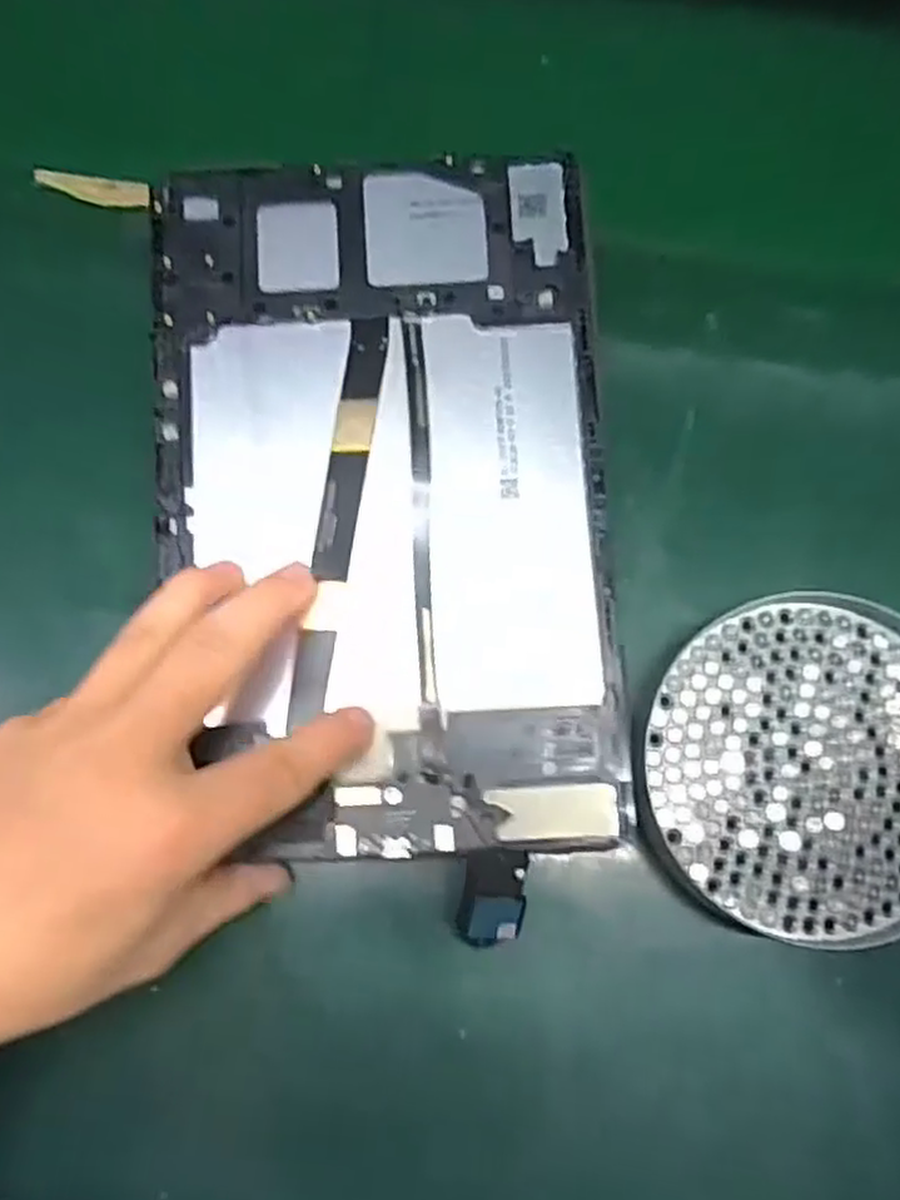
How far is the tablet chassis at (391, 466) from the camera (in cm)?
27.9
